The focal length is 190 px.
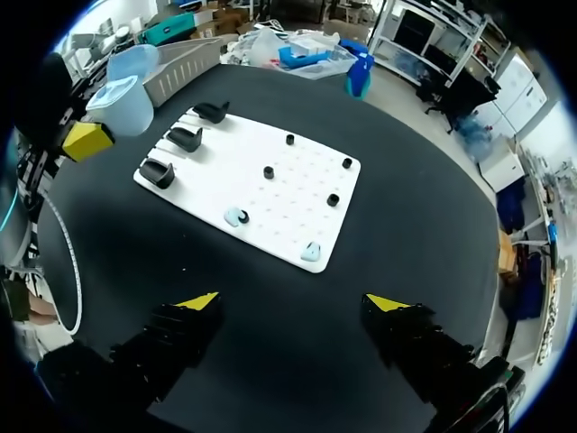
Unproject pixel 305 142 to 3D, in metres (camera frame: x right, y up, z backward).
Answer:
(0.017, 0.113, -0.239)

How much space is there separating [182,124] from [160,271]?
22.8 centimetres

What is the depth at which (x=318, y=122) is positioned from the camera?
0.268m

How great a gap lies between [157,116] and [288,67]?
0.505 meters

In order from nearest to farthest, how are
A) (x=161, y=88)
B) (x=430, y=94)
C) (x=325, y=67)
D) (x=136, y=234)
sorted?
(x=136, y=234) → (x=161, y=88) → (x=325, y=67) → (x=430, y=94)

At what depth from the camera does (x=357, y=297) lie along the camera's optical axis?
0.631ft

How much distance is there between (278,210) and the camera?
20.6cm

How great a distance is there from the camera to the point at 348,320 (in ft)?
0.604

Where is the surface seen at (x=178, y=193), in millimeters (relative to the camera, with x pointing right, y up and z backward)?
(-141, 41, -204)

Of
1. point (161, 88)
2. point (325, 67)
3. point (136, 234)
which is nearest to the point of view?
point (136, 234)

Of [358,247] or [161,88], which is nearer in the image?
[358,247]

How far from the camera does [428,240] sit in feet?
0.730

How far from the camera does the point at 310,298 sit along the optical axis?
18.9 centimetres

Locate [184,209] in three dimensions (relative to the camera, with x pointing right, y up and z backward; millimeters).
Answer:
(-129, 20, -201)

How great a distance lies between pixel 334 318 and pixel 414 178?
24.2cm

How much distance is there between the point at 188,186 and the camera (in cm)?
20.7

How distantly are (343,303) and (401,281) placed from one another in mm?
82

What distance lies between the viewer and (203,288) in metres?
0.181

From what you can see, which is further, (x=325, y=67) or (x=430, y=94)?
(x=430, y=94)

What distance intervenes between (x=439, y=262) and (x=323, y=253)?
18.5 cm

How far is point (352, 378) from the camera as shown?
0.161 metres

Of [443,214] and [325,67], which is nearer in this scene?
[443,214]

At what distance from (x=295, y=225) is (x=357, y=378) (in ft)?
0.651
